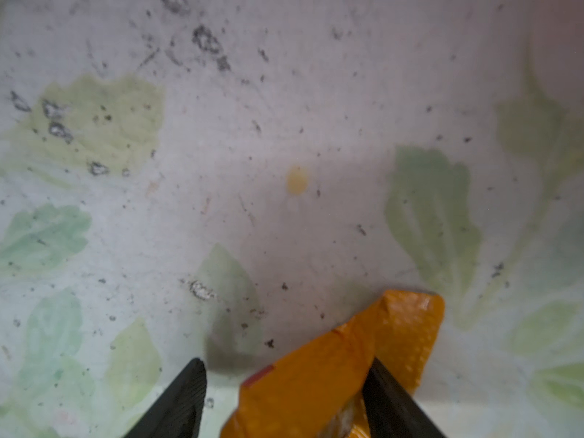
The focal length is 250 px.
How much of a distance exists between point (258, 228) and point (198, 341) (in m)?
0.05

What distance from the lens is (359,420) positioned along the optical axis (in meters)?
0.08

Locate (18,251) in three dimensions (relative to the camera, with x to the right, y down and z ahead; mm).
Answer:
(-102, 11, 87)

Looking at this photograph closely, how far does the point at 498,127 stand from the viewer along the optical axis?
0.08 m

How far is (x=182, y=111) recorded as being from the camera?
7.6 cm

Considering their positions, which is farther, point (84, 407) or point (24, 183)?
point (84, 407)

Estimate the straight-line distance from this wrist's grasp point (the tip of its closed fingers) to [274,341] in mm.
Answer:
11

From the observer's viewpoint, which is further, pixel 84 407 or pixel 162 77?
pixel 84 407

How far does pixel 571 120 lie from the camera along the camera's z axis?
0.07 m

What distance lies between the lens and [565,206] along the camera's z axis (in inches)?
3.18

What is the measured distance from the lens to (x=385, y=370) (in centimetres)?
8.0

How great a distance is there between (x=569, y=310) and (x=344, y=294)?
7.9 cm

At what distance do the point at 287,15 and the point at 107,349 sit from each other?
0.13 metres

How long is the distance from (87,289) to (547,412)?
188 millimetres

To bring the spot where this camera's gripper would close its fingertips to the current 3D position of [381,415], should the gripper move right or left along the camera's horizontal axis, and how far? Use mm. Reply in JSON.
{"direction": "right", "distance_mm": 31}

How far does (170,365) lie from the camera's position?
0.319 feet

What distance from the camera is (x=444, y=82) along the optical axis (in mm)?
74

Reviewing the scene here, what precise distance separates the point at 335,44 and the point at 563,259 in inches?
3.86

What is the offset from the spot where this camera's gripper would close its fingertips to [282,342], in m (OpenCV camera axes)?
(0.001, -0.010, 0.002)

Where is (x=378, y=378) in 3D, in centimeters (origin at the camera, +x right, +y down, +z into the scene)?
(2.7, 4.7, 7.6)

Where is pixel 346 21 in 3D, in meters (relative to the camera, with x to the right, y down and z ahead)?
(0.015, -0.050, 0.071)

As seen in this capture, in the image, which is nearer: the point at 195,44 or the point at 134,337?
the point at 195,44

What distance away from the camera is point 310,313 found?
0.297 ft

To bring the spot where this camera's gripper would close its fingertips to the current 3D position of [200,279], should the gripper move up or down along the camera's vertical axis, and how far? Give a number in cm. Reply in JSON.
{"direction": "up", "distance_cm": 3.4}

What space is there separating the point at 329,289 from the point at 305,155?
4.5 cm
